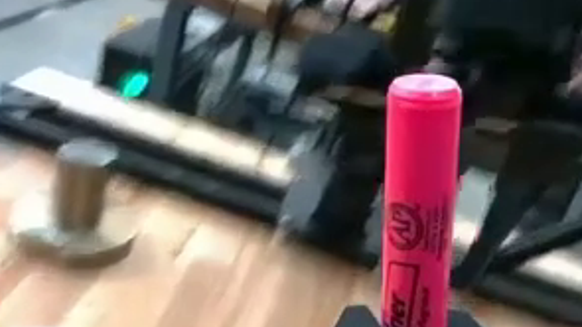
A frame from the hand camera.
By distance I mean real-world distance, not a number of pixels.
- What's the spatial distance between the point at [531, 16] and the point at [10, 103]?
- 590 mm
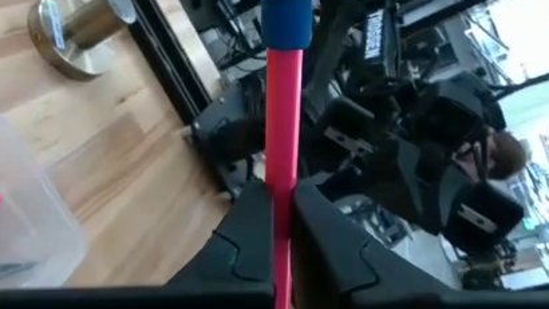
- What's the spatial distance between the point at [382, 107] and the point at [514, 18]?
- 5178 mm
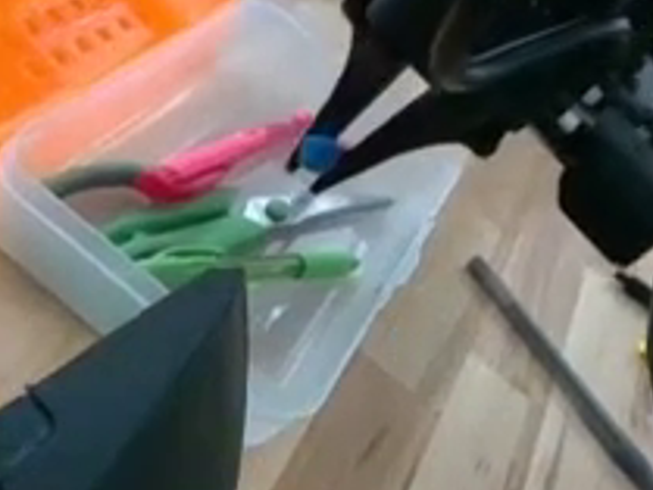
- What's the spatial distance between the point at [576, 354] and the point at [26, 341]?
- 282 mm
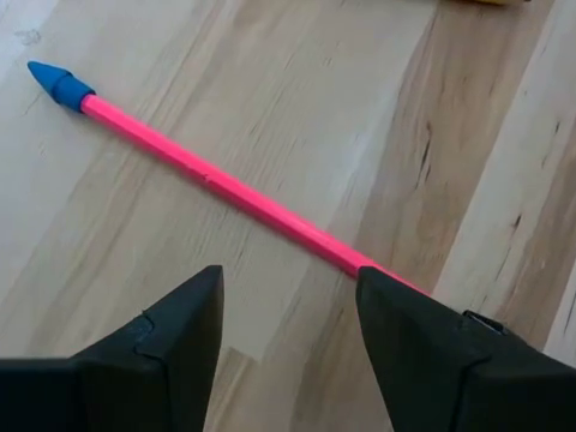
- What's the spatial distance between the point at [519, 57] and the point at [313, 46]?
- 85 mm
